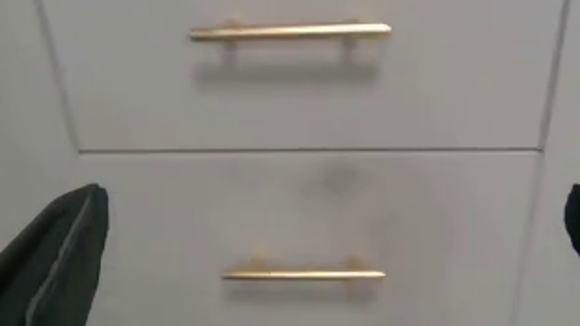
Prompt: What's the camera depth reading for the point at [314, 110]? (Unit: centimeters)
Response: approx. 46.6 cm

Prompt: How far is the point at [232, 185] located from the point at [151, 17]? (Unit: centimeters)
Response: approx. 14.4 cm

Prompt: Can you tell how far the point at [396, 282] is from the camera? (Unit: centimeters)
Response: approx. 53.1 cm

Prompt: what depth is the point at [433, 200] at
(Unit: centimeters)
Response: approx. 49.0 cm

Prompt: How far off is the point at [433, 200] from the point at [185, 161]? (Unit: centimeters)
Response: approx. 20.3 cm

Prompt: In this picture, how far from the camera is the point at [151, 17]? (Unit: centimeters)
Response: approx. 44.6 cm

